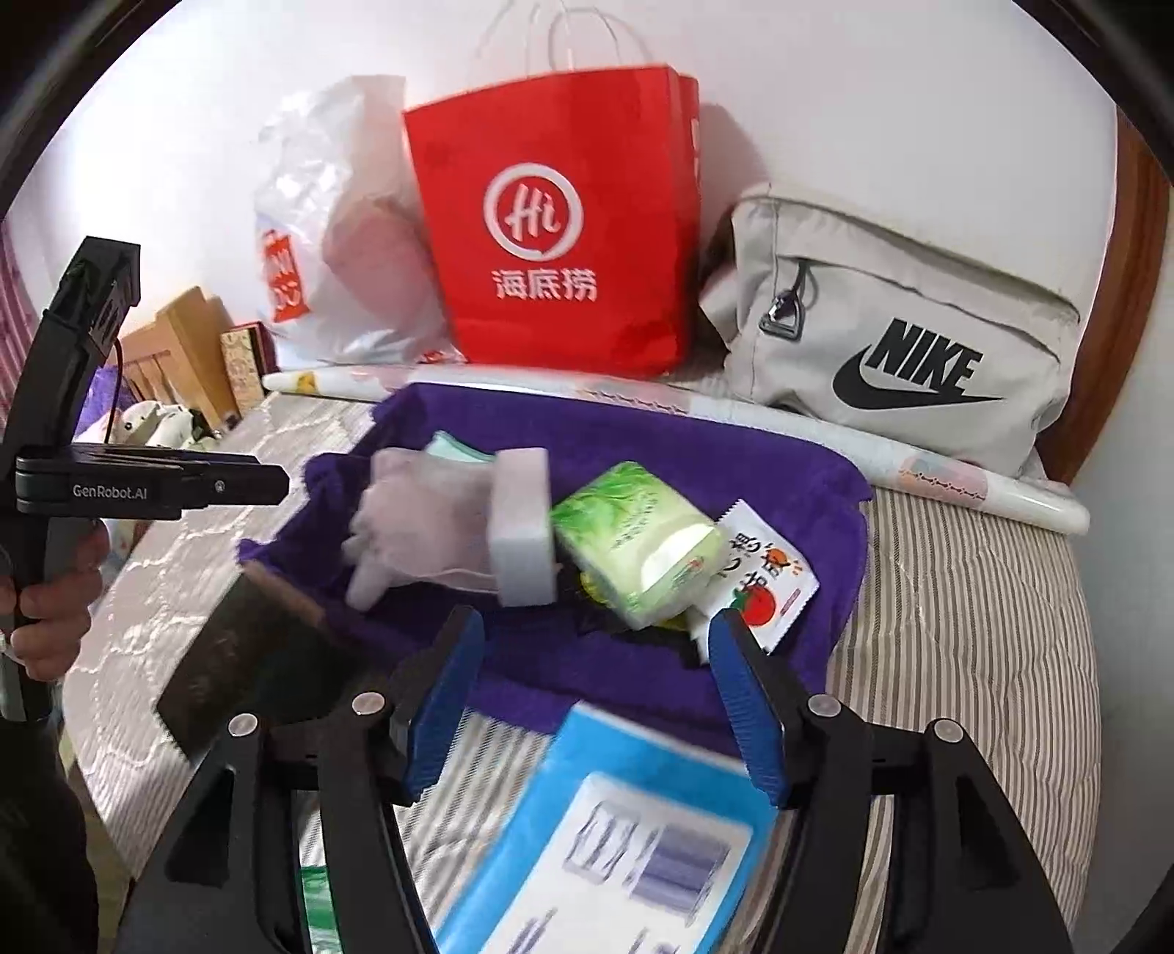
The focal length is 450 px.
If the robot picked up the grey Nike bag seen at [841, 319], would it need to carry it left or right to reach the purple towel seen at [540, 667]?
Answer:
left
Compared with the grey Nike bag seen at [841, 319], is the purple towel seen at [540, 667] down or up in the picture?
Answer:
down
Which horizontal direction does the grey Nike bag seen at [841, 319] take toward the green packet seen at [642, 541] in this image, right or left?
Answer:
left
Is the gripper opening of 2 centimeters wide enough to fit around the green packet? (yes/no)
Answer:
no
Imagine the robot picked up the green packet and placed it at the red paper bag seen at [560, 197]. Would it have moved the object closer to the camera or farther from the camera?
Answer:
farther
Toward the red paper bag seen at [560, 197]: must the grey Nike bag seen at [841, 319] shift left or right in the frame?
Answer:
left
